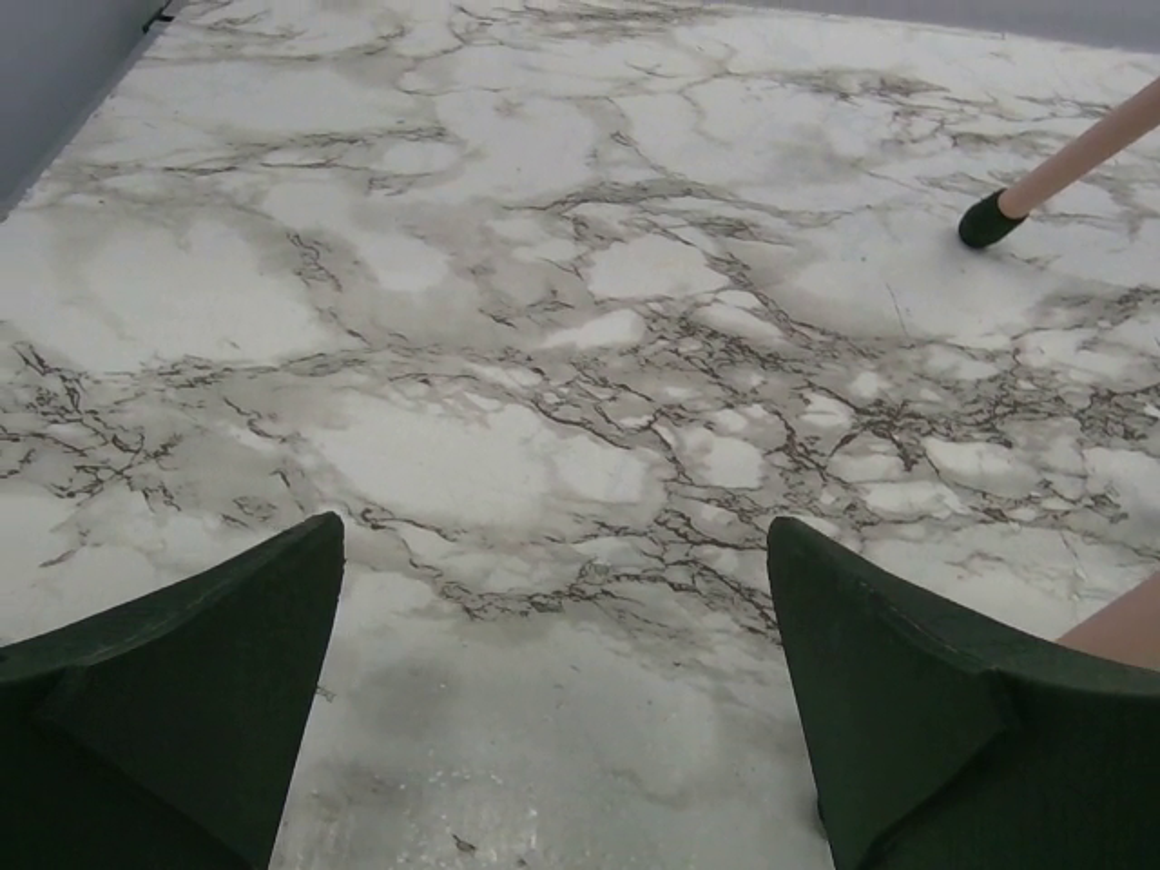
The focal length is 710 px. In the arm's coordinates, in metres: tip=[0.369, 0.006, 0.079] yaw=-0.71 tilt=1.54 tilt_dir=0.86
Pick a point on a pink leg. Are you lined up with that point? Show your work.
Pink leg: at (1121, 633)
Spot straight below the gripper: (544, 652)
Offset right in the image ≈ 0.103 m
Offset up in the image ≈ -0.026 m, after correcting for the viewing angle (in raw pixels, the point is above the landing spot)
Image right, in the arm's axes = (cos(yaw), sin(yaw)) = (cos(-0.71), sin(-0.71)) = (0.758, -0.652)
Image up, in the arm's axes = (-sin(yaw), cos(yaw)) = (0.652, 0.758)
Move = offset right * image right + offset up * image up = 0.103 * (0.758, -0.652) + (-0.026) * (0.652, 0.758) = (0.061, -0.087) m
Goal = tip + move = (0.369, 0.006) + (0.061, -0.087) = (0.430, -0.081) m
Distance to move = sqrt(0.061^2 + (-0.087)^2) = 0.106 m
Lined up (within 0.02 m)? 0.106 >= 0.02, so no
